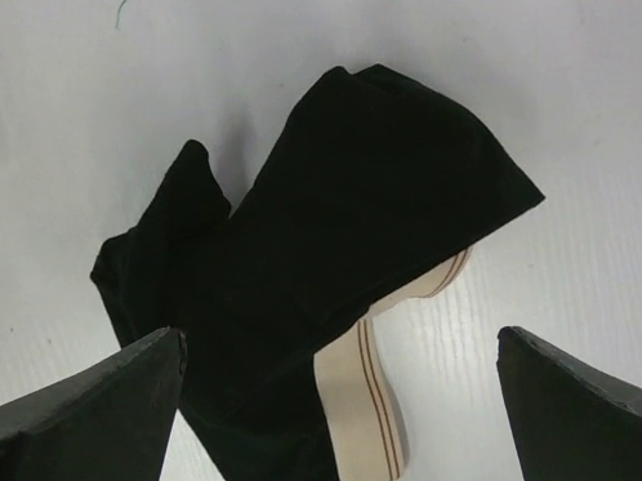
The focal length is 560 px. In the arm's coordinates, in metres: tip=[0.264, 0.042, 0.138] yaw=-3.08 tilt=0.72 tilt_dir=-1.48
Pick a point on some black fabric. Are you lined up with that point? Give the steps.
Black fabric: at (388, 183)
Spot straight below the gripper: (344, 282)
Error right in the image ≈ 0.018 m
Error up in the image ≈ 0.040 m
Image right, in the arm's axes = (cos(yaw), sin(yaw)) = (cos(-3.08), sin(-3.08)) = (-0.998, -0.062)
Image up, in the arm's axes = (-sin(yaw), cos(yaw)) = (0.062, -0.998)
Move = error right × image right + error up × image up = 0.018 × (-0.998, -0.062) + 0.040 × (0.062, -0.998) = (-0.015, -0.041) m
New position = tip + move = (0.264, 0.042) + (-0.015, -0.041) = (0.249, 0.001) m
Length of the move = √((-0.015)² + (-0.041)²) = 0.044 m
Lined up (within 0.02 m)? 0.044 ≥ 0.02, so no
